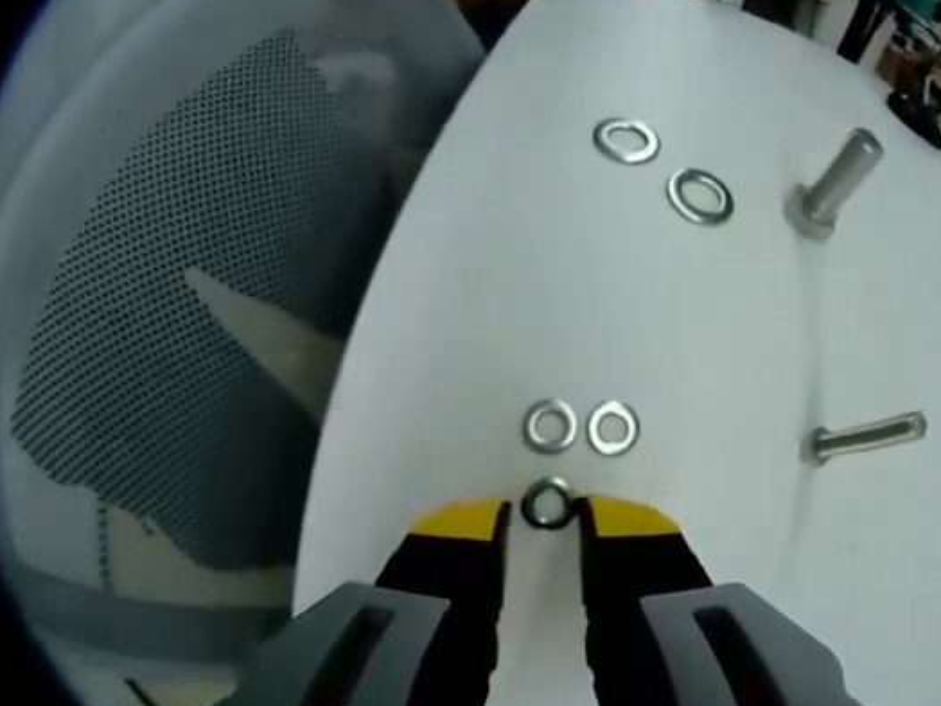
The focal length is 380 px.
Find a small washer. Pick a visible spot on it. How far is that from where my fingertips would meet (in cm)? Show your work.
Where the fingertips would meet: at (539, 507), depth ≈ 12.5 cm
Small washer: at (609, 410), depth ≈ 13.3 cm
Forward = object depth − fingertip depth = 13.3 − 12.5 = 0.8 cm
Right of the fingertips ≈ 2.5 cm
Down from the fingertips ≈ -3.4 cm
Distance = √(forward² + right² + down²) = √(0.8² + 2.5² + (-3.4)²) = 4.3 cm
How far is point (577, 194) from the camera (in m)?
0.169
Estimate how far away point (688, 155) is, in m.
0.178
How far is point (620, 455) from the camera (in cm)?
12.8
